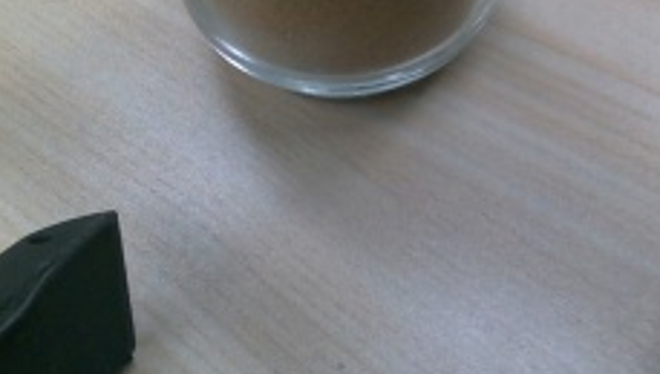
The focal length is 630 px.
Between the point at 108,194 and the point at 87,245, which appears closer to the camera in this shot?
the point at 87,245

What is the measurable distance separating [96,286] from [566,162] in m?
0.104

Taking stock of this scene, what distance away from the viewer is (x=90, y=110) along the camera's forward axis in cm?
15.7

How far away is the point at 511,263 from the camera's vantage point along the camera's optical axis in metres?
0.130

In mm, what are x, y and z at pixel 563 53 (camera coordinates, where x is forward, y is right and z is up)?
(157, 60, 34)

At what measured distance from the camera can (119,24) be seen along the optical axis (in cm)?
17.0

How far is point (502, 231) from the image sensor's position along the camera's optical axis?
0.440ft

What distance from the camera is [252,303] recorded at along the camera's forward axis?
5.11 inches

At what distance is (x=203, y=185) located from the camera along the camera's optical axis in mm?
144

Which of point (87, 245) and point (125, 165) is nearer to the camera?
point (87, 245)

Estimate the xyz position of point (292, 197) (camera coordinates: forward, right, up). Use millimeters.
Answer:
(141, -8, -2)

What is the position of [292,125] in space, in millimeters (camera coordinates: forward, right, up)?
(151, -9, 15)

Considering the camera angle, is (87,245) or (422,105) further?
(422,105)

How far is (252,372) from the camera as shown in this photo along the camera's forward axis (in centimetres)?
12.2

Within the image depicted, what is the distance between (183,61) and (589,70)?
103 millimetres

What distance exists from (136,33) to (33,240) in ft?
0.318

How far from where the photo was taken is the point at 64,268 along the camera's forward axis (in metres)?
0.079

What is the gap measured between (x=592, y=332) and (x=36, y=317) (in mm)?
100

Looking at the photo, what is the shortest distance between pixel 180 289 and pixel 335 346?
0.114 feet

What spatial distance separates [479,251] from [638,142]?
4.9 cm

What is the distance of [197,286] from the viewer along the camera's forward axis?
132mm
